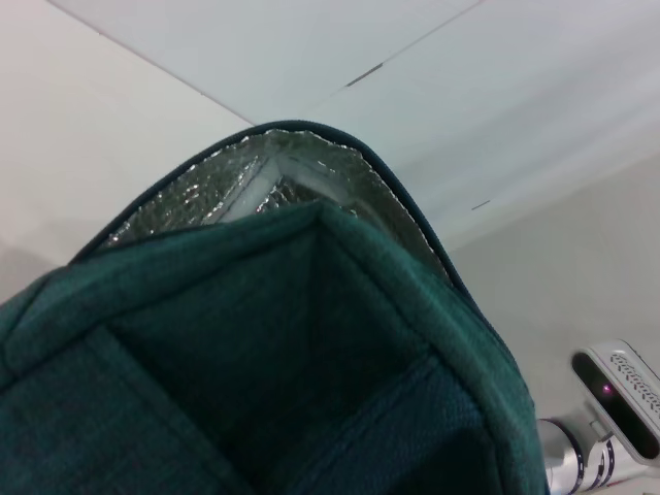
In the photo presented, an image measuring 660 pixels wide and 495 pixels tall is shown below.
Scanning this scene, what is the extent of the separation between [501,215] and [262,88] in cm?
103.0

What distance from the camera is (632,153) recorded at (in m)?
1.43

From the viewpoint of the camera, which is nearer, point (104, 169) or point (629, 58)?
point (104, 169)

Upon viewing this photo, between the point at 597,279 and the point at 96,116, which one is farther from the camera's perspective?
the point at 597,279

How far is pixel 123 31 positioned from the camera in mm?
458

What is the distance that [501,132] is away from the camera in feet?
3.16

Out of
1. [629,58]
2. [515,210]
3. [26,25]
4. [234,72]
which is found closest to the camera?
[26,25]

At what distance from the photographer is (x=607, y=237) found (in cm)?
158.8

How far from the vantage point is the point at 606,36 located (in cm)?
78.7

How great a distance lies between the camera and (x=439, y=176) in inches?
41.22

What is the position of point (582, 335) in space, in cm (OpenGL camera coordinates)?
(65.5, -21.6, -160.2)

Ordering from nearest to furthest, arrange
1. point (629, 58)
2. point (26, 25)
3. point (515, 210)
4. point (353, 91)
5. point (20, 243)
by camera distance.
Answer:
point (20, 243)
point (26, 25)
point (353, 91)
point (629, 58)
point (515, 210)

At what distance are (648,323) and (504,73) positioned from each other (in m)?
1.05

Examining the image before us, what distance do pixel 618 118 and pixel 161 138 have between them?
939 mm

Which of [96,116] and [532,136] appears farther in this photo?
[532,136]

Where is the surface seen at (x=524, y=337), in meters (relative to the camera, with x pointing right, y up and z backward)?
(0.523, -0.228, -1.642)

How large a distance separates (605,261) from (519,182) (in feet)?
1.55

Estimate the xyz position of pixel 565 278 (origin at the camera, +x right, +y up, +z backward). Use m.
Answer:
(0.619, -0.073, -1.616)

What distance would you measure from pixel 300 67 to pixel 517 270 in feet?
3.96

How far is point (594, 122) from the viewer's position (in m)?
1.10

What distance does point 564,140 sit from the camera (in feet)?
3.72

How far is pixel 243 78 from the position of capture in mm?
570

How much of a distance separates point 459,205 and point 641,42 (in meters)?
0.48
